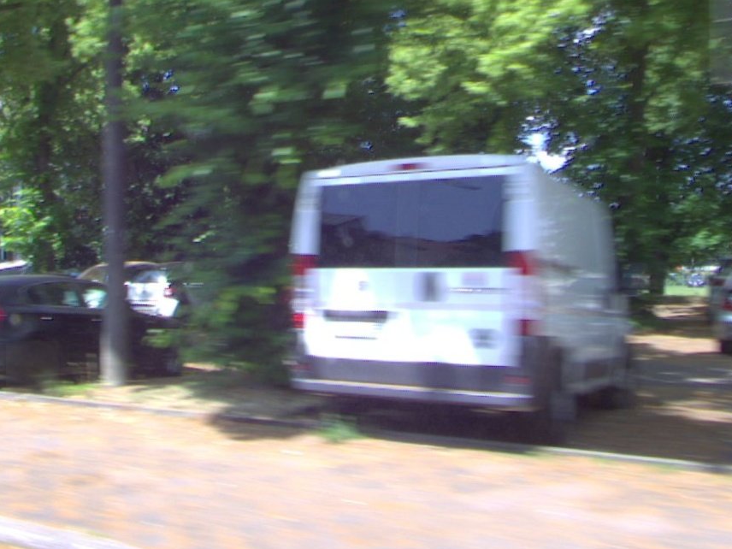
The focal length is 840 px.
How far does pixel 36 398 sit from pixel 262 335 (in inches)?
102

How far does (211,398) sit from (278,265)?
4.85 ft

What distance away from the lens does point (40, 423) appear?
759 cm

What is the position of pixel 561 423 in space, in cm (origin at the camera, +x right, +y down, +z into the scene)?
(154, 114, 693)

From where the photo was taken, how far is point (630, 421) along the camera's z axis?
8888 millimetres

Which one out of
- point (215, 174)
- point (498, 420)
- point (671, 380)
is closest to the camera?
point (498, 420)

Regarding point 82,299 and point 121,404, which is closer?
point 121,404

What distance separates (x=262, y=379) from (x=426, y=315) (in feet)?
8.64

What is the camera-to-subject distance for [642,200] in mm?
17217

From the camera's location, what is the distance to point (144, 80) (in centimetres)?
932

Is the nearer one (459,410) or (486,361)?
(486,361)

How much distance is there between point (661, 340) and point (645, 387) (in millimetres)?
5770

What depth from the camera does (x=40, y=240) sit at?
25.7m

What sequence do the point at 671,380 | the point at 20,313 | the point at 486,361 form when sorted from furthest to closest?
1. the point at 671,380
2. the point at 20,313
3. the point at 486,361

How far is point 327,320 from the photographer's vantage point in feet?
23.1

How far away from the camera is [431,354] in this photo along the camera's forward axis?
6582mm

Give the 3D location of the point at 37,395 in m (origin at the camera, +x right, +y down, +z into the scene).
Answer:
(-3.83, 1.35, 9.44)

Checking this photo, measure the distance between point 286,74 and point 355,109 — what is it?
96cm

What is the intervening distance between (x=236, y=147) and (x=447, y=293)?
2.55 metres

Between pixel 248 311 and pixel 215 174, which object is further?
pixel 248 311

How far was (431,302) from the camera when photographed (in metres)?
6.52

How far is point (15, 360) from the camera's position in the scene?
9860 mm

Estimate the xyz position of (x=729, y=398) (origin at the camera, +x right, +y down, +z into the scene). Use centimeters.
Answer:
(424, 140, 1047)
